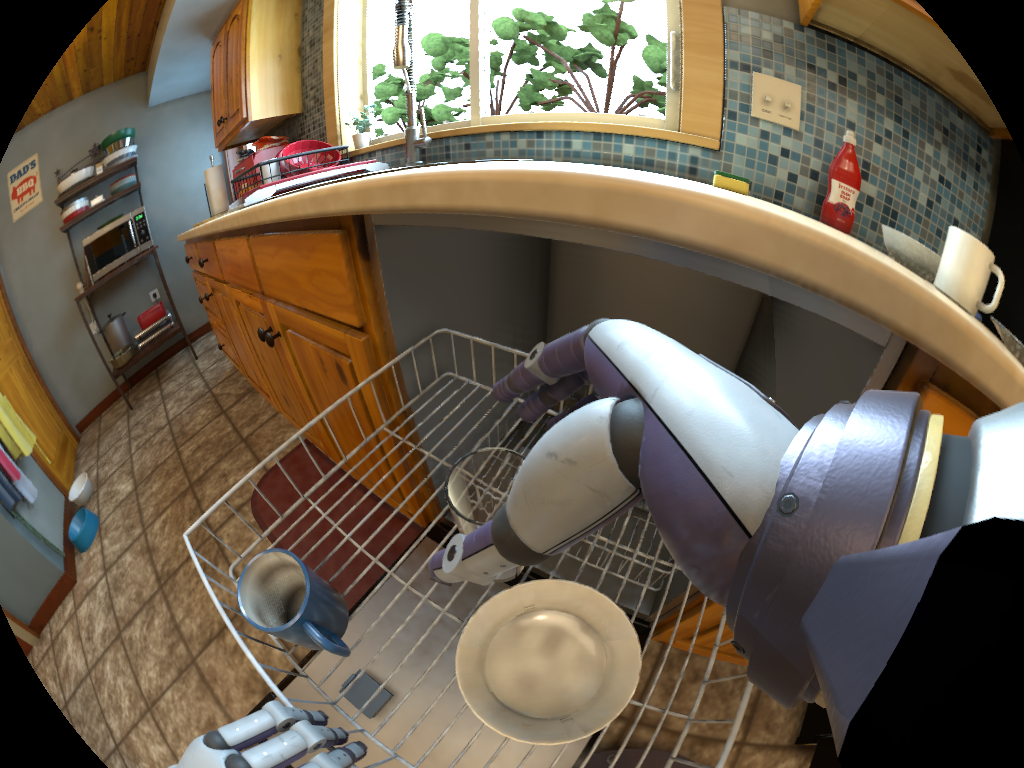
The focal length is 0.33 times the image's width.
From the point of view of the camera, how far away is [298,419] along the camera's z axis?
1.018m

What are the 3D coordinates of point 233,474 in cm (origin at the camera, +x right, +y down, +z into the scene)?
(-114.7, 37.3, 101.4)

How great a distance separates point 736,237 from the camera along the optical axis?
148 mm

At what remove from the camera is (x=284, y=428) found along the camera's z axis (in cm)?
123.6

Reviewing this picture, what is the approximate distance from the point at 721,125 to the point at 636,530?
0.996m

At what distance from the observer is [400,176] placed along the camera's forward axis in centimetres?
24.5

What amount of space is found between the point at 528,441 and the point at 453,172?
0.866 meters

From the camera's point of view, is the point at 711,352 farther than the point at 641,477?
Yes

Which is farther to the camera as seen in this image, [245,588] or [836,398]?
[836,398]

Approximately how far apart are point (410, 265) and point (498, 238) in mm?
239

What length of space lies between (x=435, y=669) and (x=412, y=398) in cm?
54.1

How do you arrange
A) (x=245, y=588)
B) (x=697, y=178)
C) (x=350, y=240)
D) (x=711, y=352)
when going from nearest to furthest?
1. (x=245, y=588)
2. (x=350, y=240)
3. (x=697, y=178)
4. (x=711, y=352)

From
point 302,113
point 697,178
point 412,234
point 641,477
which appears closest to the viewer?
point 641,477

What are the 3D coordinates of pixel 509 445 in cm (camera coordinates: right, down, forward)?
(-0.8, 18.5, 100.0)

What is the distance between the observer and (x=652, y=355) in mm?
87

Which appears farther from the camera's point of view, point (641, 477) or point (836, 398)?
point (836, 398)

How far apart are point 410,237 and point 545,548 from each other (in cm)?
45.6

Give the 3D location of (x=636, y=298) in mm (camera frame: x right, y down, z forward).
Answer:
(319, -219, 801)

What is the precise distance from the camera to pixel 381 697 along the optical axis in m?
0.398

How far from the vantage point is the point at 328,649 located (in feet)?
0.609

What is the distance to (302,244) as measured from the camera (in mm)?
422

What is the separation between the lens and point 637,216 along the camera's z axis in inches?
6.84

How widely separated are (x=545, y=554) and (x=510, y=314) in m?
0.712
